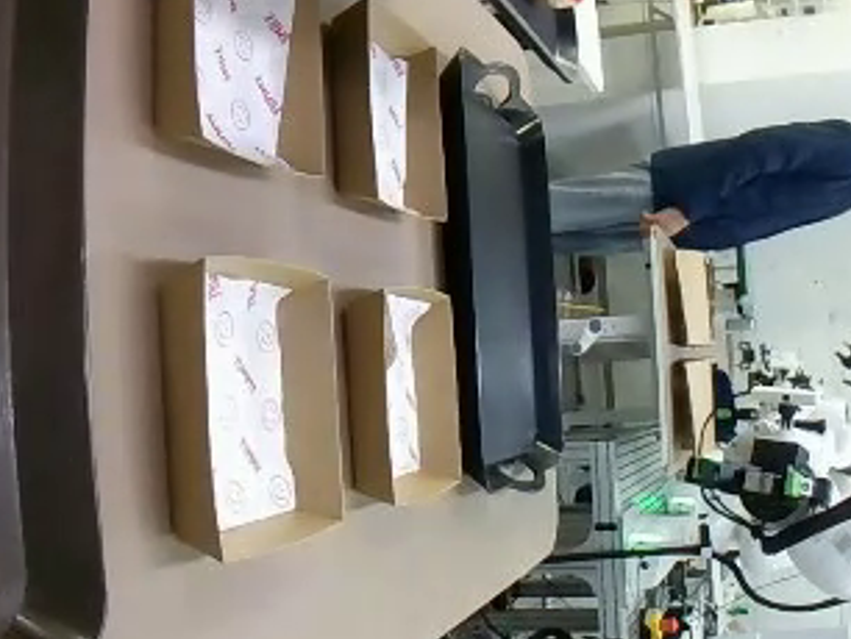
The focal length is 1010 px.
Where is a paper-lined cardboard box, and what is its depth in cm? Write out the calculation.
Location: (307, 309)
Endpoints: (245, 261), (259, 555)
Size in the image = sqrt((259 - 245)^2 + (555 - 261)^2) = 294 px
True size ≈ 15.7 cm
Depth = focal length * true size / size in the image = 1010 * 15.7 / 294 = 53.9 cm
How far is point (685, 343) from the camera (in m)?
2.601
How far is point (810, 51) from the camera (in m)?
4.084
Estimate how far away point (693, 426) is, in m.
2.618
